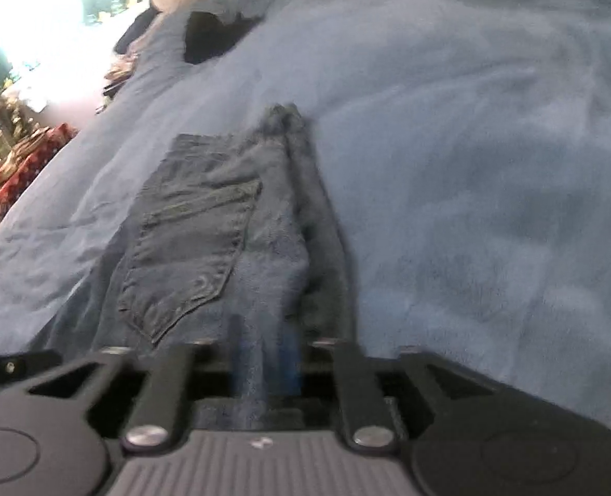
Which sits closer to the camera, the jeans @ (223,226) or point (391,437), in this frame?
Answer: point (391,437)
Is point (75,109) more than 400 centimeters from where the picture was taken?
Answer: No
